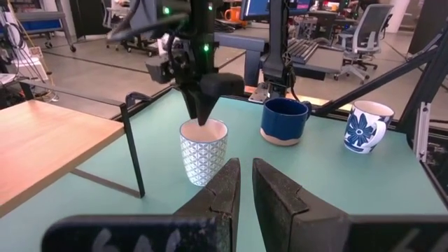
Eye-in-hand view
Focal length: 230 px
how big is the white flowered mug located at (364, 126) lengthwise
No need to be exact. Don't use digits. Answer: Thirteen centimetres
For a 20 centimetres opening, is the dark blue mug located at (283, 121) narrow enough? Return a boolean. Answer: True
